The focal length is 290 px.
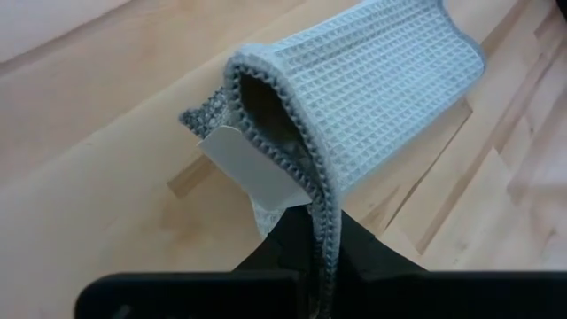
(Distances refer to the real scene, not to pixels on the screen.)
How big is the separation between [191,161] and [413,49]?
0.697 feet

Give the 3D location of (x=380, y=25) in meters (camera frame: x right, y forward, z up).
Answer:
(0.079, 0.239, 0.115)

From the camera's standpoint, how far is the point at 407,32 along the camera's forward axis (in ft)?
0.826

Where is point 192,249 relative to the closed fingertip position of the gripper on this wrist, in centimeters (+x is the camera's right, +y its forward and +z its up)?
(-6.4, 5.4, -3.1)

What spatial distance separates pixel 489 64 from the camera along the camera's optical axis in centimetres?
31.2

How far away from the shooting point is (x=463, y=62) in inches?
10.95

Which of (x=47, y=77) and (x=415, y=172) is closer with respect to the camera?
(x=47, y=77)

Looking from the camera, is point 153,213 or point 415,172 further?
point 415,172

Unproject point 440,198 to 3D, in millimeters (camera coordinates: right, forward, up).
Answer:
(138, 255, -32)

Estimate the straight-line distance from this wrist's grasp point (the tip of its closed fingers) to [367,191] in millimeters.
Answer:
123

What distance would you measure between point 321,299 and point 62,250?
132 mm

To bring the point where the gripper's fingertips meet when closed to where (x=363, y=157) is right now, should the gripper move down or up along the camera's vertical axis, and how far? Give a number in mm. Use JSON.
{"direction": "up", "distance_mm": 23}

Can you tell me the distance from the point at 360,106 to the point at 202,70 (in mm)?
115

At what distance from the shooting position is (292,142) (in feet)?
0.306

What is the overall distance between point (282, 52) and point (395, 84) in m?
0.100

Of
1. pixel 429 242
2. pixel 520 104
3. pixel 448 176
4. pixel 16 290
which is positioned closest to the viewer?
pixel 16 290

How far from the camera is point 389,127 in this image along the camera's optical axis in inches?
8.81

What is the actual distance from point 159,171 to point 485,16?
37.5 centimetres

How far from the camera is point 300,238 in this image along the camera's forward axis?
0.242 feet

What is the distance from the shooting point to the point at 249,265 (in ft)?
0.200

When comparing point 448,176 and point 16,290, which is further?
point 448,176

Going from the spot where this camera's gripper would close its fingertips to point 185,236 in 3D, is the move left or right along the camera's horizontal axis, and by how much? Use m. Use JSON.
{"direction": "left", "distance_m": 0.067}

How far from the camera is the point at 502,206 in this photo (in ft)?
0.960

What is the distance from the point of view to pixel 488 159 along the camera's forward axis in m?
0.292

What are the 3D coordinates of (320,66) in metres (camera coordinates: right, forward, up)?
(0.025, 0.210, 0.070)

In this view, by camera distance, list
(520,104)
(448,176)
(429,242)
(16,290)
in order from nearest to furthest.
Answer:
(16,290)
(429,242)
(448,176)
(520,104)

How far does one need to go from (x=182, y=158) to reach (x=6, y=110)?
8.3 cm
